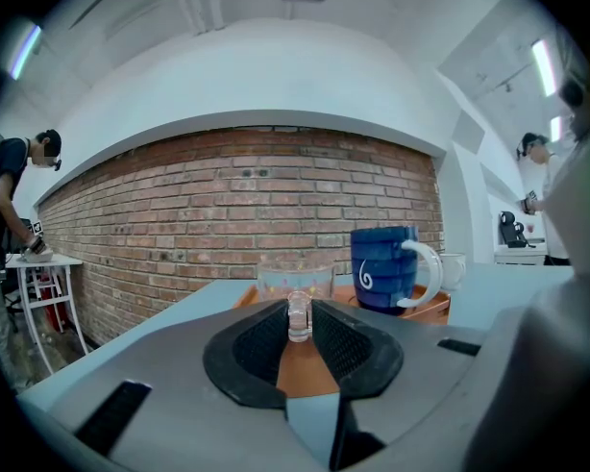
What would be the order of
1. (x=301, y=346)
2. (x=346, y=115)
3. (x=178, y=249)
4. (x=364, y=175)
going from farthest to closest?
(x=364, y=175) > (x=178, y=249) > (x=346, y=115) > (x=301, y=346)

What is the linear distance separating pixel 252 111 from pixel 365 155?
22.03 inches

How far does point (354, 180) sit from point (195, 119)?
755mm

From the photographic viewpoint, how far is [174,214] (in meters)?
0.536

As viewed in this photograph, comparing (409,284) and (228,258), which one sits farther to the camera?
(228,258)

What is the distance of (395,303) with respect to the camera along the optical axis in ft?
0.379

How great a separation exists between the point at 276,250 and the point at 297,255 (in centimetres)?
8.6

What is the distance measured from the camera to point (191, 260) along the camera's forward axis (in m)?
0.535

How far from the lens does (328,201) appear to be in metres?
0.594

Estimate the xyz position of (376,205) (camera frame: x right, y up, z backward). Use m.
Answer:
(0.379, 0.143, -0.614)

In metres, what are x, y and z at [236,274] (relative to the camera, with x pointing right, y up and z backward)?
(-0.231, -0.154, -0.549)

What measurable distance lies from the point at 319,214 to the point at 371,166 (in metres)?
0.377

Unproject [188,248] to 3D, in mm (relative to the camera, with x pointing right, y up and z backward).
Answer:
(-447, -55, -537)

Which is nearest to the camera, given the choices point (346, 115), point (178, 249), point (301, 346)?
point (301, 346)

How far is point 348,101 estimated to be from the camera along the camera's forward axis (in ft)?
1.590

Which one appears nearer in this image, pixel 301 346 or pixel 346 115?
pixel 301 346

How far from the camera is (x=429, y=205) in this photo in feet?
2.128

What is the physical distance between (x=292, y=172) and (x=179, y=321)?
0.611 metres

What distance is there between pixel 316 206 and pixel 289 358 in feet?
1.794

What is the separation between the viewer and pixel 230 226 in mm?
556

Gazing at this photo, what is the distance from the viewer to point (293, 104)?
46.1 cm

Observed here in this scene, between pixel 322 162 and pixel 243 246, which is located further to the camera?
pixel 322 162

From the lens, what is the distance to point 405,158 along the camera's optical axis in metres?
0.649
